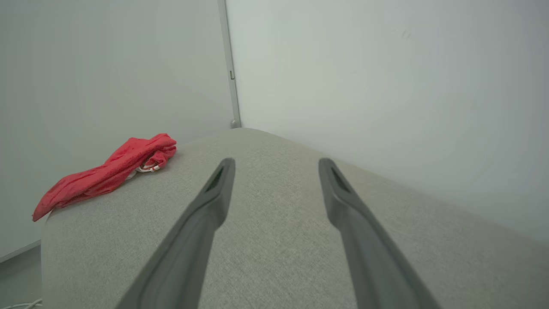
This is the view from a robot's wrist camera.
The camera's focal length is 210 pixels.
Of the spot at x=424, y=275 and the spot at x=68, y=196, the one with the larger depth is the spot at x=68, y=196.
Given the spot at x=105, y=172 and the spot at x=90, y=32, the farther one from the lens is the spot at x=90, y=32.
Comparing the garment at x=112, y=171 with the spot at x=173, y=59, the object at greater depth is the spot at x=173, y=59.
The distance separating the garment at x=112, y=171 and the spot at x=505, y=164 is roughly 75.8 centimetres.
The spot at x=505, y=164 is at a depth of 39.0 centimetres.
